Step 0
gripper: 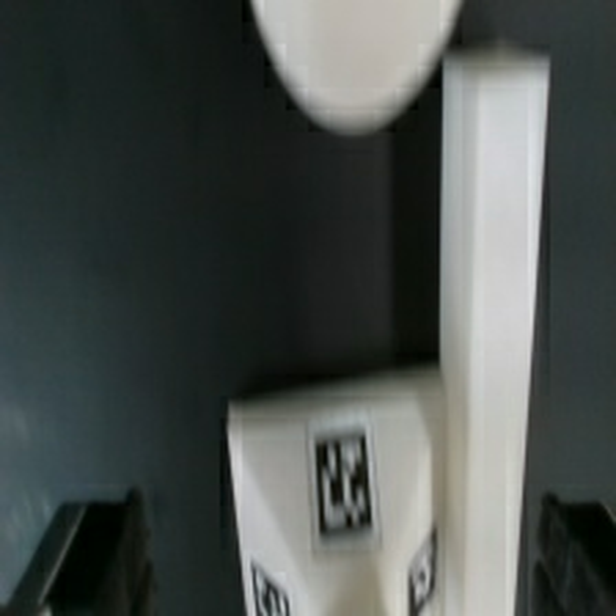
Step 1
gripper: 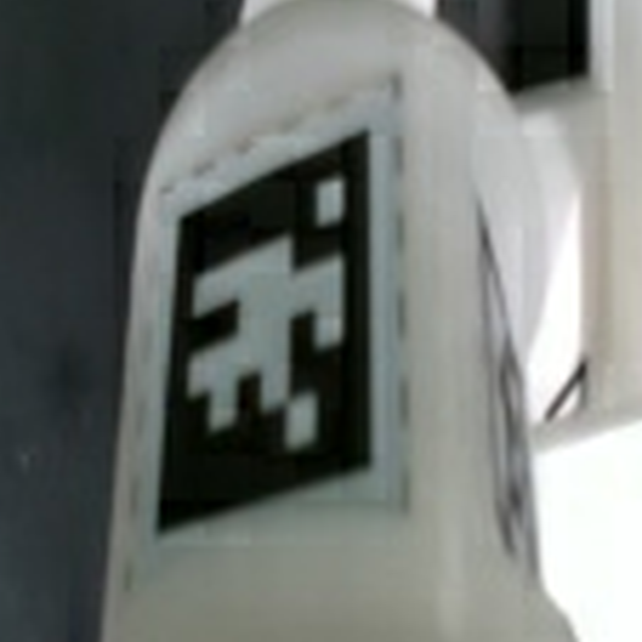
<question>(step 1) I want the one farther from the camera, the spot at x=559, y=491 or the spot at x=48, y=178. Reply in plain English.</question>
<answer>Of the pair the spot at x=559, y=491 and the spot at x=48, y=178, the one farther out is the spot at x=48, y=178.</answer>
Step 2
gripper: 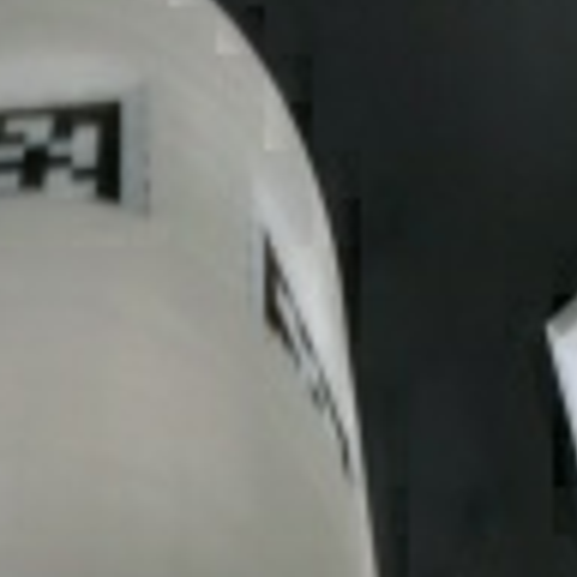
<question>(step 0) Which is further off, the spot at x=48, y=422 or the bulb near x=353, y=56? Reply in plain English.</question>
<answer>Depth comparison of the spot at x=48, y=422 and the bulb near x=353, y=56: the farther is the spot at x=48, y=422.</answer>
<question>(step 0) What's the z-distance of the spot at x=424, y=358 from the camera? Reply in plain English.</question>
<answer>The depth of the spot at x=424, y=358 is 17.4 cm.</answer>
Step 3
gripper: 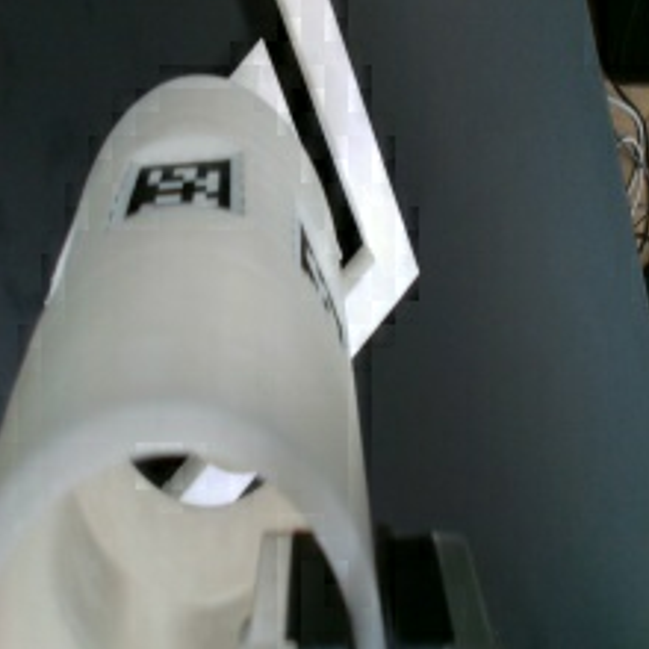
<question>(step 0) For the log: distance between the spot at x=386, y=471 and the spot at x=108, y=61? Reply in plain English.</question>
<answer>Measured in 3D, the distance from the spot at x=386, y=471 to the spot at x=108, y=61 is 12.5 cm.</answer>
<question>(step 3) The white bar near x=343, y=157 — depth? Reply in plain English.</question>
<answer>Seen from the camera, the white bar near x=343, y=157 lies at a depth of 25.8 cm.</answer>
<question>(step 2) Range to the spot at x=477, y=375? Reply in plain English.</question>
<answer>The depth of the spot at x=477, y=375 is 28.0 cm.</answer>
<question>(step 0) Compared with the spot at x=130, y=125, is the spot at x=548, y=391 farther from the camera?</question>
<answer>yep</answer>
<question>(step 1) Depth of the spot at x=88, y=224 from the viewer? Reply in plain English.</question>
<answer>Seen from the camera, the spot at x=88, y=224 lies at a depth of 19.1 cm.</answer>
